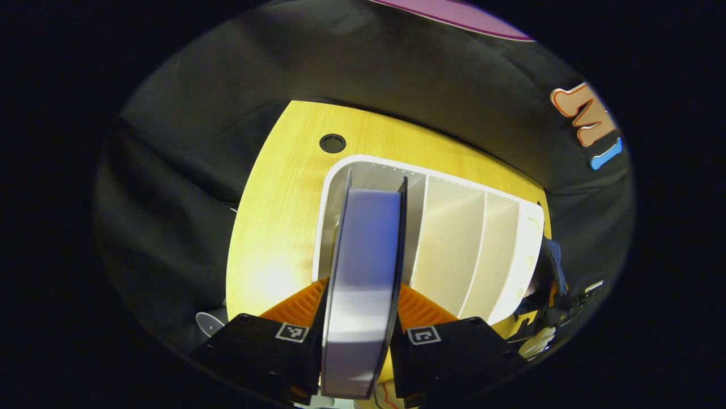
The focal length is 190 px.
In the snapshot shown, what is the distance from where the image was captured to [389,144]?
367 millimetres

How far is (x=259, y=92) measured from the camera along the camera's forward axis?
0.814 feet

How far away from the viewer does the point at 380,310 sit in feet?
0.303

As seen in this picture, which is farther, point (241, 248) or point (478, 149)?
point (478, 149)

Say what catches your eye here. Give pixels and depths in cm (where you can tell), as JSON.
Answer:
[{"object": "book", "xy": [363, 284], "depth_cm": 9.8}, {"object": "table", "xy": [272, 227], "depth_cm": 25.6}, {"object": "white bookshelf", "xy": [482, 250]}]

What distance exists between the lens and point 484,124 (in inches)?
11.73

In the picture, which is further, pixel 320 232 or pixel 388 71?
pixel 388 71

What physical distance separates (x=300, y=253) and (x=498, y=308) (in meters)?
0.322

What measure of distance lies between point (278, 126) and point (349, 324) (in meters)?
0.384

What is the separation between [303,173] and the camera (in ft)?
0.972

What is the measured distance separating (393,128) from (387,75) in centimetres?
16.1

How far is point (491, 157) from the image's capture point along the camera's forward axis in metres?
0.464

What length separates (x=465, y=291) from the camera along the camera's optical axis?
16.1 centimetres

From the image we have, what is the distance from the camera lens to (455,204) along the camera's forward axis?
0.697ft

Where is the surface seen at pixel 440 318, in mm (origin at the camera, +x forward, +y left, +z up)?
(81, -45, -74)

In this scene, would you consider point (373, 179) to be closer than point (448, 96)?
Yes

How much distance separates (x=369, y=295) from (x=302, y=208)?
0.217 meters

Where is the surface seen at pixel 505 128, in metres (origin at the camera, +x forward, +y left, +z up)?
(0.280, -0.323, 0.203)
